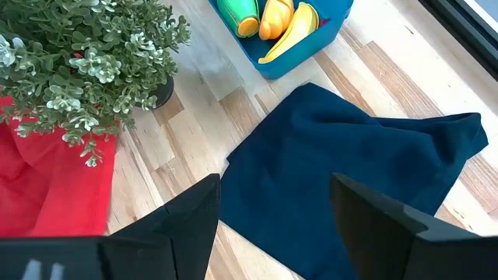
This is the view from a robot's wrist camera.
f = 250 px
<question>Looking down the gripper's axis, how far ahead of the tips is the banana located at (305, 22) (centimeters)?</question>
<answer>23.3 cm</answer>
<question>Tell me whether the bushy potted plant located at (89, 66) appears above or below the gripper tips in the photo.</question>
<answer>above</answer>
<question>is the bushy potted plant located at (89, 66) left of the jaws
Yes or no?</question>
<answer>yes</answer>
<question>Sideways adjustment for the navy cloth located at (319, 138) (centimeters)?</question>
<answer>6.0 cm right</answer>
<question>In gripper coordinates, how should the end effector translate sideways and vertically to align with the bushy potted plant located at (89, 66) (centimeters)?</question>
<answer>13.1 cm left; 4.2 cm up</answer>
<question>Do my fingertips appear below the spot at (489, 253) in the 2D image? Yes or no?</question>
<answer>no</answer>
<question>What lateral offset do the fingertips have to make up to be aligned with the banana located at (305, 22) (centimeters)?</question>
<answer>5.0 cm right</answer>
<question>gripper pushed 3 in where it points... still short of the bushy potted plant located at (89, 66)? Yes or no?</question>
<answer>yes</answer>
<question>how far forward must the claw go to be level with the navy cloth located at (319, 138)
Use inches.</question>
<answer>6.4 in</answer>
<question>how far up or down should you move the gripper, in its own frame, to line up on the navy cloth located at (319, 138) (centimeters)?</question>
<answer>3.9 cm down</answer>
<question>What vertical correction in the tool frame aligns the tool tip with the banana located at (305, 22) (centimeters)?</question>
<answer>8.3 cm up</answer>
